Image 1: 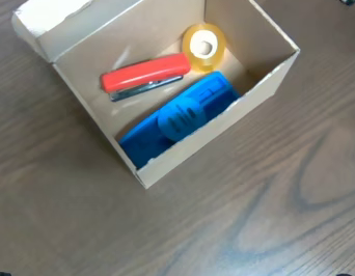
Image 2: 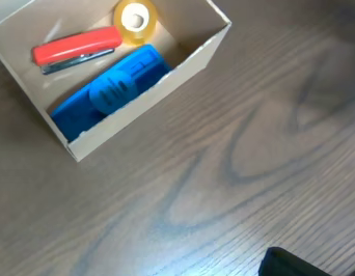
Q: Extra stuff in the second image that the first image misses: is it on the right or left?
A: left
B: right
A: B
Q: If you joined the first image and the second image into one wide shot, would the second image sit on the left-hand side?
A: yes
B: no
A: B
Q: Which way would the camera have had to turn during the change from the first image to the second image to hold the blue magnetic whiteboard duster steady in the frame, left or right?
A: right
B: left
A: B
